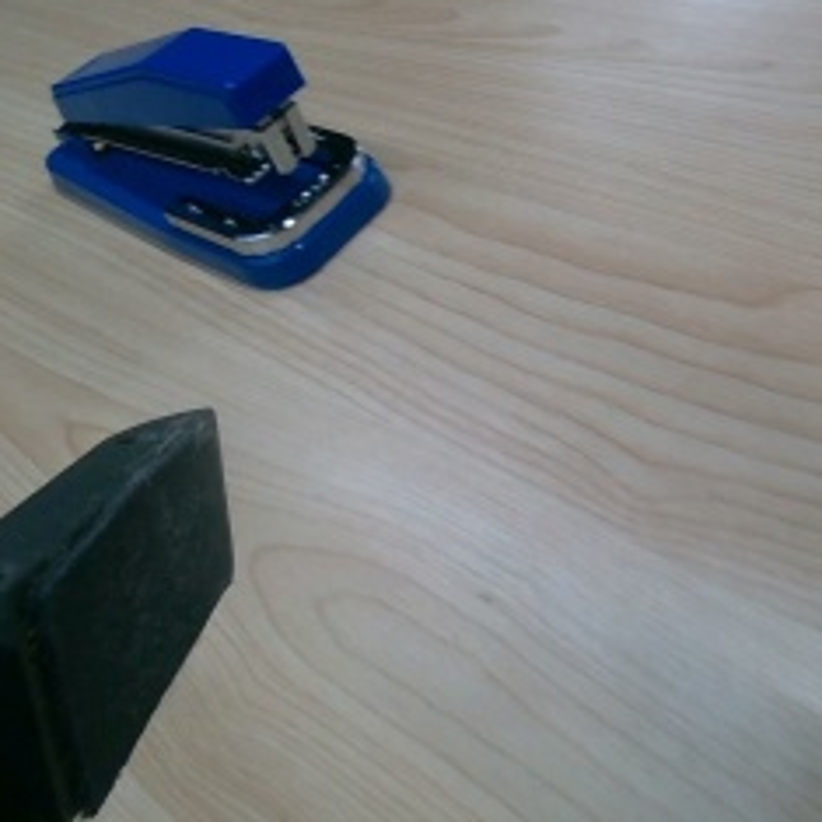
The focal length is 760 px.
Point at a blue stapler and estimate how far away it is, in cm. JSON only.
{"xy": [190, 155], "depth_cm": 23.3}
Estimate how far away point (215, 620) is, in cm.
16.4
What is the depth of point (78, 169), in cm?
26.6
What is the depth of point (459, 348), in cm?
20.1
